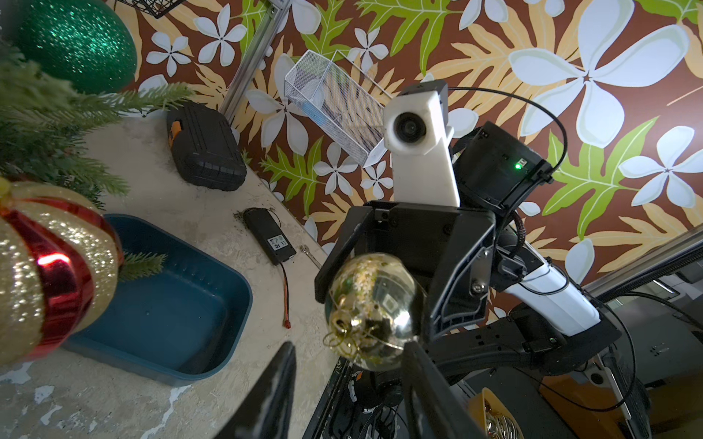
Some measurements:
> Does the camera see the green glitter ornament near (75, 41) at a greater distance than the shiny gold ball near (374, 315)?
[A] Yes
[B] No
A
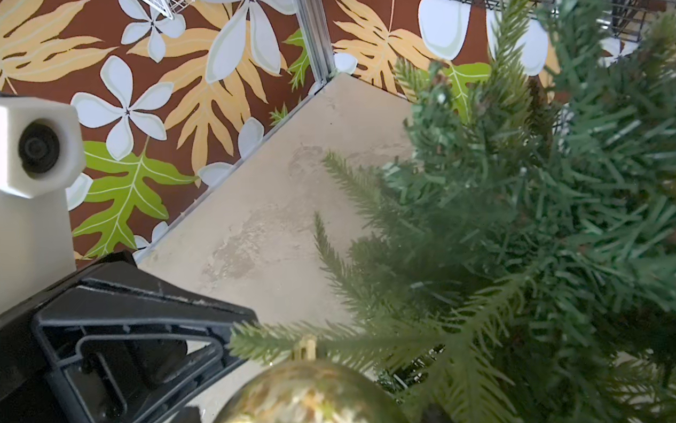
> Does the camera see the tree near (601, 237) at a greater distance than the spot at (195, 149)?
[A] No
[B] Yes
A
